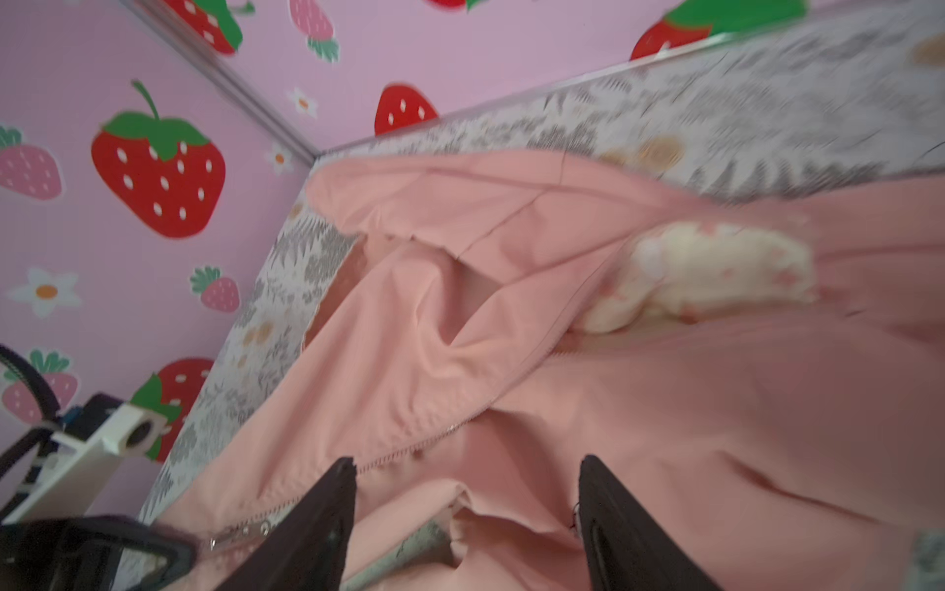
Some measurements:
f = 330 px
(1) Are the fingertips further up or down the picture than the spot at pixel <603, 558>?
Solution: up
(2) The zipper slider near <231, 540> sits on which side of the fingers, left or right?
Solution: left
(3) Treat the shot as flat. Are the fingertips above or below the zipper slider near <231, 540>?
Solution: above
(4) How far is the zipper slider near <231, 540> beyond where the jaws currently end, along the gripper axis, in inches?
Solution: 2.9
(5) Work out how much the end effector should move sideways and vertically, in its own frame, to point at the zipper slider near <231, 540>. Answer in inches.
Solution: 6.5 left, 6.5 down
